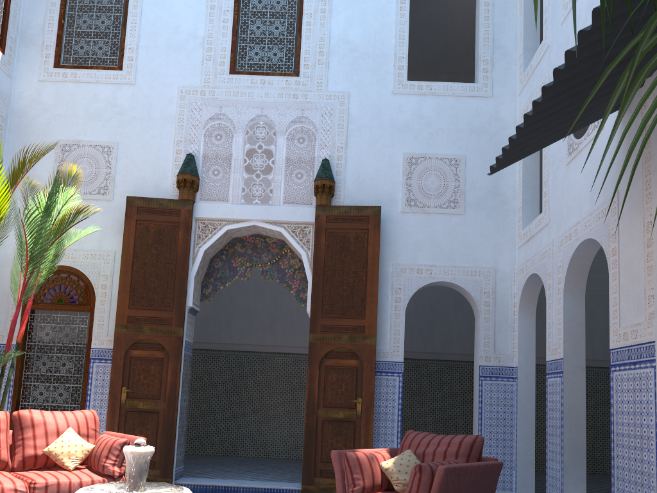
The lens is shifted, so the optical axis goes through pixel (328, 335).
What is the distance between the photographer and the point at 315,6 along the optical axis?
522 cm

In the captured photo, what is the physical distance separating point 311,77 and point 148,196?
6.02 feet

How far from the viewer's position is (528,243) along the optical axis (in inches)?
182

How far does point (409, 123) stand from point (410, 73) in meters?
2.99

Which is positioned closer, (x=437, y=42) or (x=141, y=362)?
(x=141, y=362)

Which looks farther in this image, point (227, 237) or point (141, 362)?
point (227, 237)

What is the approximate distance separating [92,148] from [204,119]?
104 centimetres

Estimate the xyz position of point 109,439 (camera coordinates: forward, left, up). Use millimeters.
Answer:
(3567, 1391, -660)

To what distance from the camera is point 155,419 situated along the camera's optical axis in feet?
15.5

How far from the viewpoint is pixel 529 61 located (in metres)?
4.97

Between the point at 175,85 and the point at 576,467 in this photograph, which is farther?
the point at 175,85

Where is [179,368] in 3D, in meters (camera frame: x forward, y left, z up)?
(4.78, 1.26, -0.28)

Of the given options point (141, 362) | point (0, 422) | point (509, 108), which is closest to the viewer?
point (0, 422)

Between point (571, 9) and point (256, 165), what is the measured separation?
8.89ft

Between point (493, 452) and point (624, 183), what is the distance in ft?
8.10

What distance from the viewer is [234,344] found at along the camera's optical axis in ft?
23.6

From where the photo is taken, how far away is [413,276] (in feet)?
16.1

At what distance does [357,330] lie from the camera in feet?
15.6

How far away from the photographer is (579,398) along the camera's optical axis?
376cm

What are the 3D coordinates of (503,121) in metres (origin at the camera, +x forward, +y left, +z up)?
(5.08, -1.58, 1.93)

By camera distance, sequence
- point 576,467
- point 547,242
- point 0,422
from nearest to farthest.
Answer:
point 0,422 < point 576,467 < point 547,242

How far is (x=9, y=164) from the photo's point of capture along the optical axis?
510 cm

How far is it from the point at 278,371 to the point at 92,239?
290 cm
